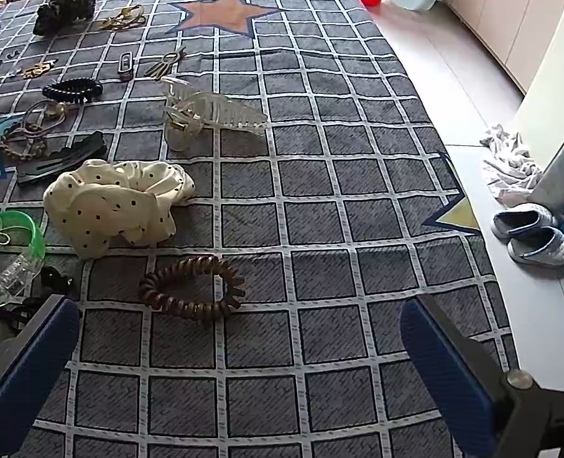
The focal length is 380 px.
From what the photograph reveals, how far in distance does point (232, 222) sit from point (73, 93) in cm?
20.8

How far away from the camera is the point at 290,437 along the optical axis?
0.183 m

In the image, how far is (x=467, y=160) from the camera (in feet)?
3.748

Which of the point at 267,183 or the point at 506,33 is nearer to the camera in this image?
the point at 267,183

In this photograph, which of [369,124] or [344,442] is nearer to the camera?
[344,442]

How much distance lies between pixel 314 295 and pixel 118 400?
13.0cm

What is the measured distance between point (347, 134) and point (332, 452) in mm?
238

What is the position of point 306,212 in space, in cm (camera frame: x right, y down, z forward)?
(1.7, -1.1, 26.5)

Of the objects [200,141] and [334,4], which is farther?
[334,4]

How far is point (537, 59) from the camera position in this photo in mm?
1129

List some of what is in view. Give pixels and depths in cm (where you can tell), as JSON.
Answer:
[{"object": "cream dotted scrunchie", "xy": [118, 204], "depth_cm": 19.6}, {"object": "brown coil hair tie", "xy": [193, 288]}]

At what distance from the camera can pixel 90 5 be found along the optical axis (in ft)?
1.286

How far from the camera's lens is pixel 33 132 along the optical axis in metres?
0.284

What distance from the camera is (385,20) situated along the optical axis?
160.6cm

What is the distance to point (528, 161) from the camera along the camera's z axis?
3.534 ft

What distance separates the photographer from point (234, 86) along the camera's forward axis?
1.101ft

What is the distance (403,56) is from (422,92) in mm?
244

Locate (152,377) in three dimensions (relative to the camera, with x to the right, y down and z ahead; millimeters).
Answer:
(-70, 84, 193)
